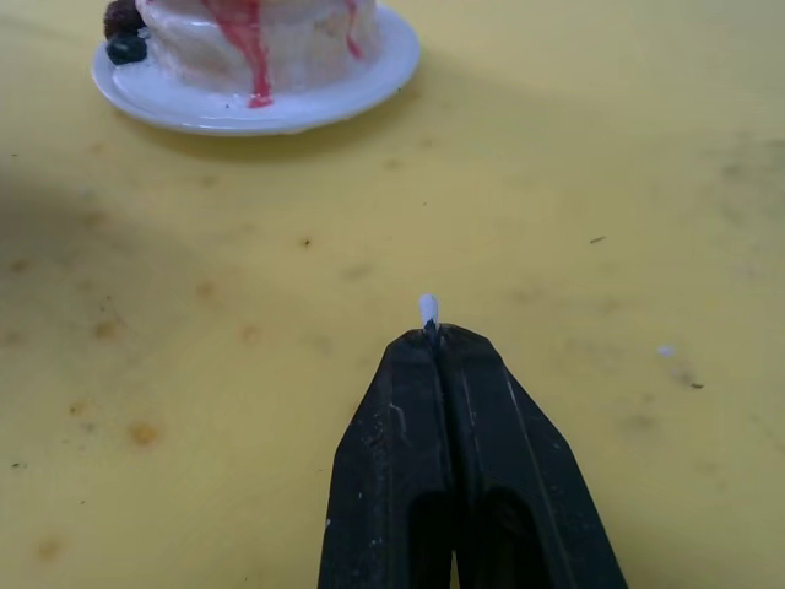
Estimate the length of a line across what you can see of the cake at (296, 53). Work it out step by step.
True size ≈ 8.0 cm
Opposite edges: (151, 53), (378, 53)
Size in pixels = 378 - 151 = 227 px
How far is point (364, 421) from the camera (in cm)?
7.0
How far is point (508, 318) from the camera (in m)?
0.122
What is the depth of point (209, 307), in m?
0.121
